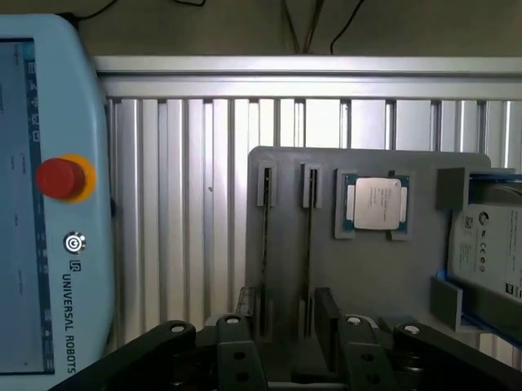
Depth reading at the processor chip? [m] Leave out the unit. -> 0.259
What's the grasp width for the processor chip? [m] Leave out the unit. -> 0.037
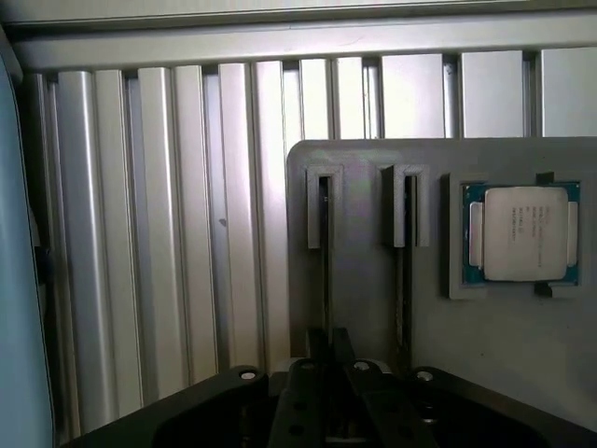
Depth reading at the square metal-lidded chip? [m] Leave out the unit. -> 0.161
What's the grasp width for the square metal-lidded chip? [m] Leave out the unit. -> 0.038
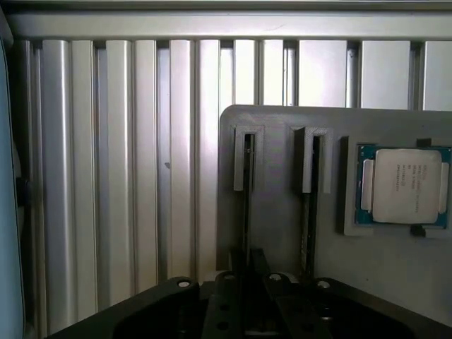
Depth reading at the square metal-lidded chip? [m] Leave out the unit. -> 0.154
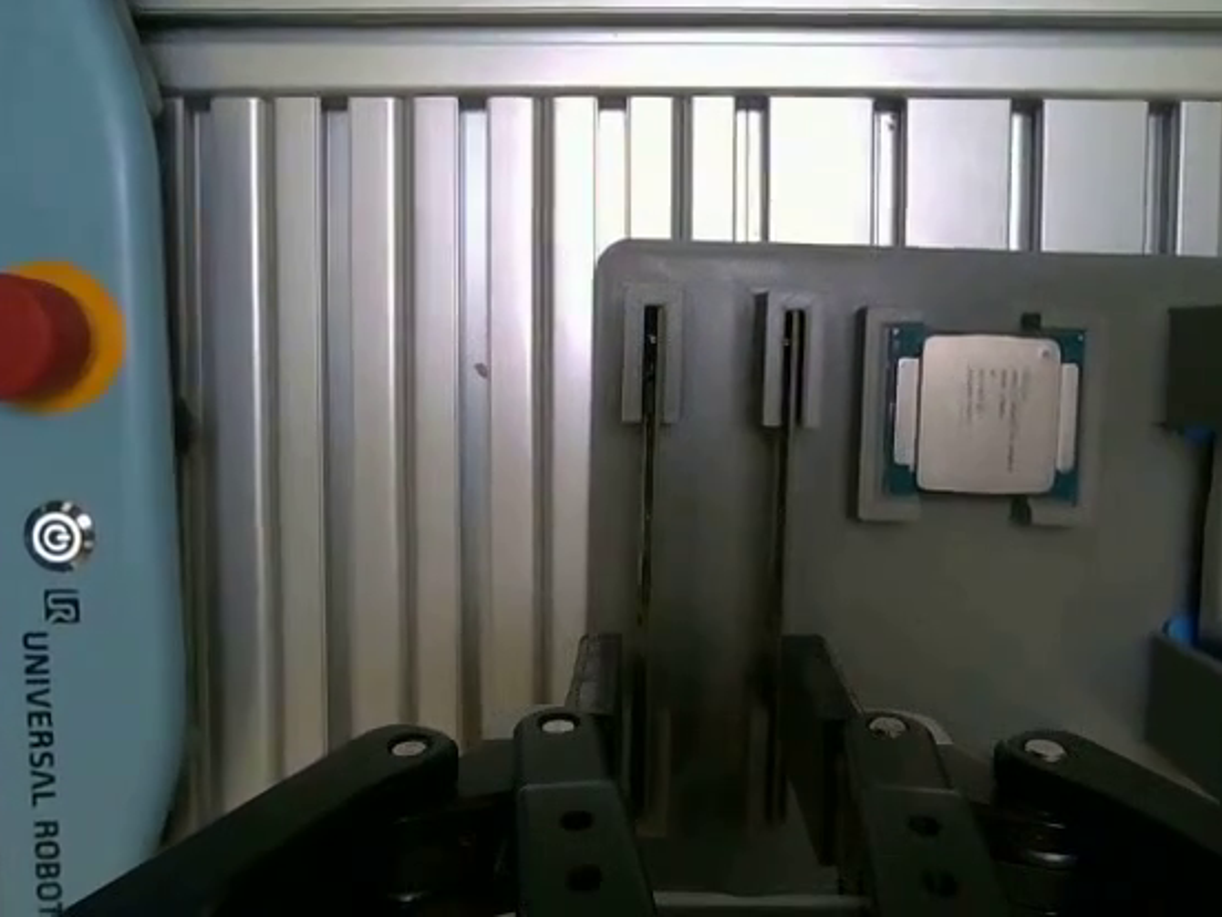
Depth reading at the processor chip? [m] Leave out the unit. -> 0.230
